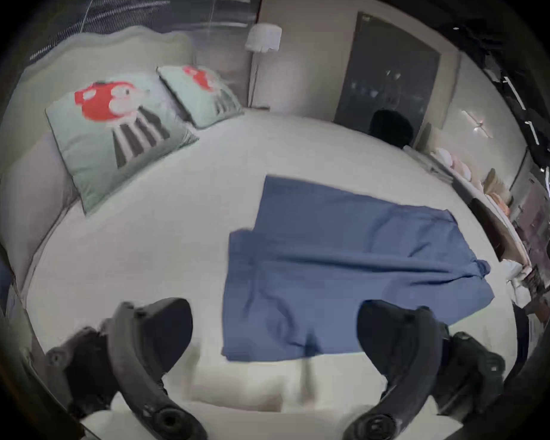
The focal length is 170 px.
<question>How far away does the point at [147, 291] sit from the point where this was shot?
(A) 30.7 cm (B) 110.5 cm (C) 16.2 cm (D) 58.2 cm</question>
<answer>C</answer>
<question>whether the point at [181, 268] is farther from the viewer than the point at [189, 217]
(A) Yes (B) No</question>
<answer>B</answer>
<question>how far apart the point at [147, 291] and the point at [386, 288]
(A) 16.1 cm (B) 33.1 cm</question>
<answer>B</answer>
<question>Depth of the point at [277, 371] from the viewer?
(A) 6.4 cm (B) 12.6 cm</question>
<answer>B</answer>
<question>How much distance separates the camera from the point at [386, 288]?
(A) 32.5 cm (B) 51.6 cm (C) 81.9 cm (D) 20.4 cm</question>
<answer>D</answer>
